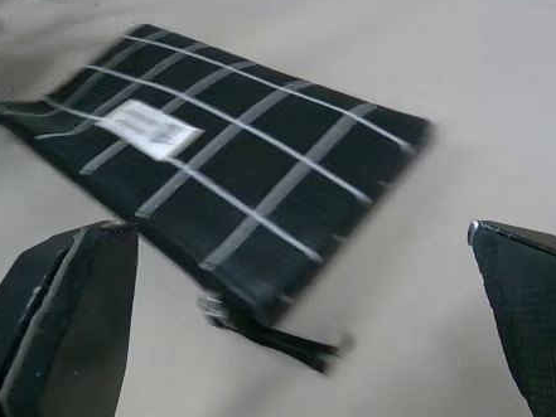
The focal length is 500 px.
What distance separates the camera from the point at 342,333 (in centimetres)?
18.2

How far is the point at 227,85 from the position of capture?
10.14 inches

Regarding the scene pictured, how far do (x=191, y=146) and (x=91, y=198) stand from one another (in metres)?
0.058

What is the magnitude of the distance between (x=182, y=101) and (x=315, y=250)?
0.373 feet

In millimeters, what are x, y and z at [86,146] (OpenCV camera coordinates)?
(-96, -31, 244)

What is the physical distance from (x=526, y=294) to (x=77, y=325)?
7.1 cm

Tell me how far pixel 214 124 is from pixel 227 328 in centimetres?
10.0

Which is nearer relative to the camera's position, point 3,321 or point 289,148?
point 3,321

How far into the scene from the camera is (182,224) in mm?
203

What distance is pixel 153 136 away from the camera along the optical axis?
238 mm

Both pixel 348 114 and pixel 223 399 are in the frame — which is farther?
pixel 348 114

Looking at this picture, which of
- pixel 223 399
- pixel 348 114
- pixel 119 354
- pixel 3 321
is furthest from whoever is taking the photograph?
pixel 348 114

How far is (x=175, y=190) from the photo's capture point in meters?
0.215

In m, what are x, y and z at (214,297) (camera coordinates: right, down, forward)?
(-0.024, 0.034, 0.192)

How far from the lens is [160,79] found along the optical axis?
26.9 cm

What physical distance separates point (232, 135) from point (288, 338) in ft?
0.322

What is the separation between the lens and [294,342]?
181mm

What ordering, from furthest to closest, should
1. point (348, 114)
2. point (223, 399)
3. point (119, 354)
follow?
1. point (348, 114)
2. point (223, 399)
3. point (119, 354)

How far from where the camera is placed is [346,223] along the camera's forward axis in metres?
0.199

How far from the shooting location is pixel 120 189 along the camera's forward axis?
0.723ft

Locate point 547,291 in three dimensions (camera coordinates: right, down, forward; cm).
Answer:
(4.1, 1.3, 7.9)
